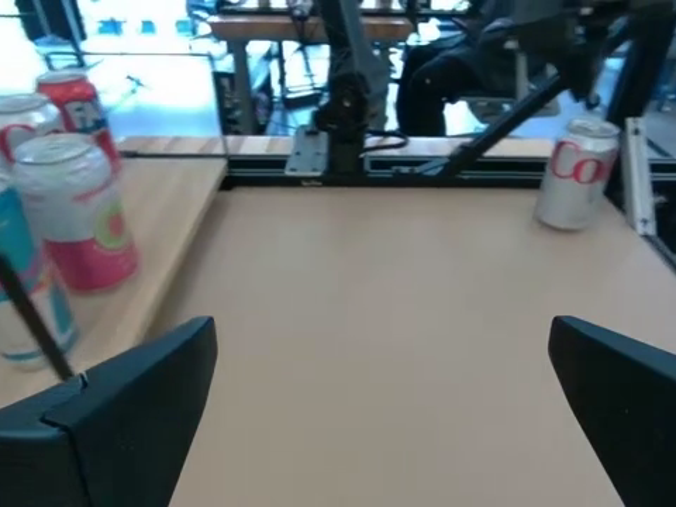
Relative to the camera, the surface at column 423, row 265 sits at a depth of 51 centimeters.
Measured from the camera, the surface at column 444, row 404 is 36 centimeters away.
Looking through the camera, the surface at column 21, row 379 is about 32 centimeters away.
